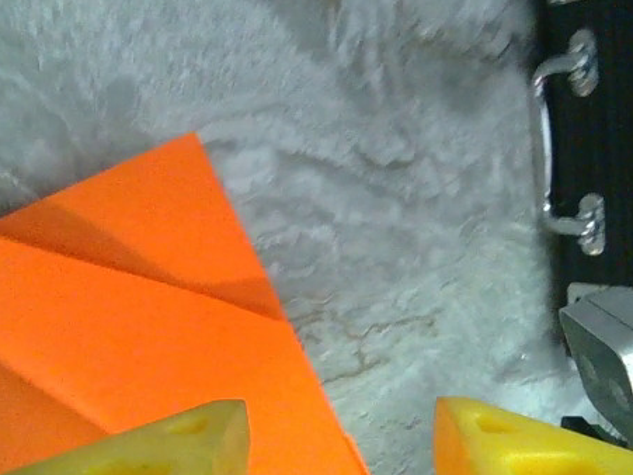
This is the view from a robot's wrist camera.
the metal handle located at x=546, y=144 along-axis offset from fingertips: 0.256 metres
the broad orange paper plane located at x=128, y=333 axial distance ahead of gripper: 0.059 metres
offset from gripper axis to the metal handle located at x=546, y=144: 0.128 metres to the right, 0.030 metres down
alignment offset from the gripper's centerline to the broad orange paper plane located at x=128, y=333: 0.060 metres to the left, 0.025 metres down
